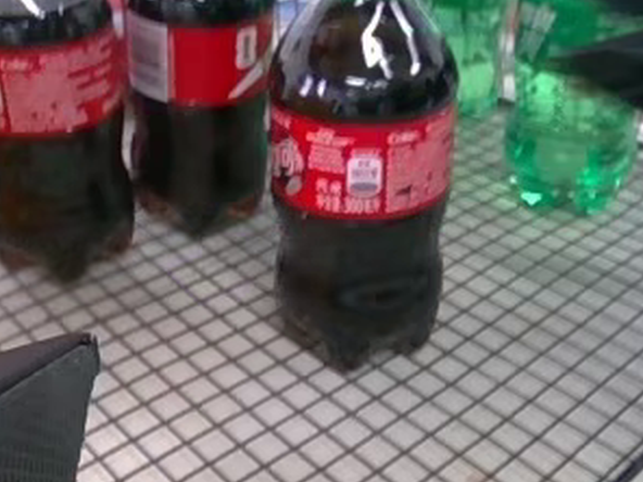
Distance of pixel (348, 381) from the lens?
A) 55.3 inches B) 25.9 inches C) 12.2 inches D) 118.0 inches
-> C) 12.2 inches
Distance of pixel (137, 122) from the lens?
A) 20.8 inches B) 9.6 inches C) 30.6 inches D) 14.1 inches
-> D) 14.1 inches
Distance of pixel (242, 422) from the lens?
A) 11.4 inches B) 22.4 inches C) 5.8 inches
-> A) 11.4 inches
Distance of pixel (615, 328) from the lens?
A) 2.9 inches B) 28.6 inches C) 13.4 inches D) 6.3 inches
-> C) 13.4 inches
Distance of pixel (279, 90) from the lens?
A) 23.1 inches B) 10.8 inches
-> B) 10.8 inches
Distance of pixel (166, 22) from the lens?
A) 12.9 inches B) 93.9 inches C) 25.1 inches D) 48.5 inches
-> A) 12.9 inches
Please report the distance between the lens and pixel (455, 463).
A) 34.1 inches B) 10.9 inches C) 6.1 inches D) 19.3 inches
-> B) 10.9 inches
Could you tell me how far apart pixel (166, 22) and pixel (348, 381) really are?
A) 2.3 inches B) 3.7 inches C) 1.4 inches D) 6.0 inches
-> D) 6.0 inches
